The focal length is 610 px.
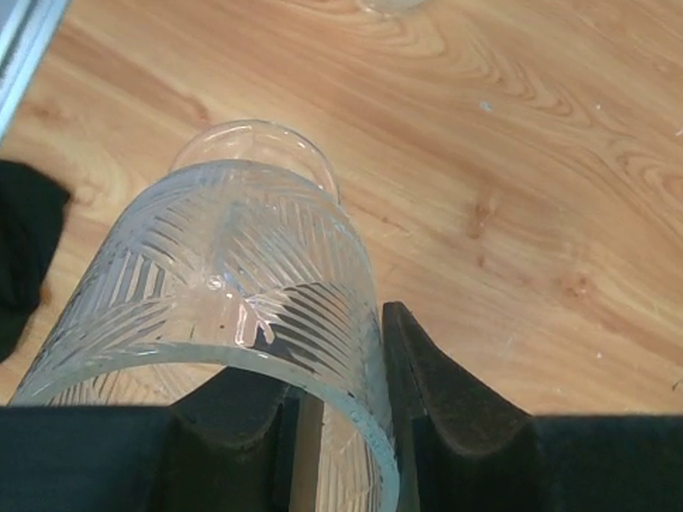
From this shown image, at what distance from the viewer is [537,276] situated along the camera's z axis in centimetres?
44.2

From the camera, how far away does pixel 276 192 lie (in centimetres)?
13.2

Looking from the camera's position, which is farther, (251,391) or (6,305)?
(6,305)

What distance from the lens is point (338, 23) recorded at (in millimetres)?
416

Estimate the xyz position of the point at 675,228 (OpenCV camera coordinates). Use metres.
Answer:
(0.247, -0.020, 0.440)

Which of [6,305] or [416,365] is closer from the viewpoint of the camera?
[416,365]

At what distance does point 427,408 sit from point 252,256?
4.7 centimetres

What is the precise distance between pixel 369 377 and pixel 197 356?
0.029 metres

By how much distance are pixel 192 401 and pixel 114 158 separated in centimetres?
37.8

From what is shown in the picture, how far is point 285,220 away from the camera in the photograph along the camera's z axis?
0.124m

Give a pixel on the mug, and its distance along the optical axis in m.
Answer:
[228, 270], 0.108 m

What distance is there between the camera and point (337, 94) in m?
0.422

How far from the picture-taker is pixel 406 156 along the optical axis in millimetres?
429

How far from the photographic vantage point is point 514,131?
0.428m

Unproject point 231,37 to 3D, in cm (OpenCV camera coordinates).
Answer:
(-7.6, -15.1, 41.6)

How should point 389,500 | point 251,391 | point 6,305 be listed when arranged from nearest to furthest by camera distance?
1. point 251,391
2. point 389,500
3. point 6,305

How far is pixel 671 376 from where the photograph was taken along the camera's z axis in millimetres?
454

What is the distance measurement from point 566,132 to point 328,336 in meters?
0.379
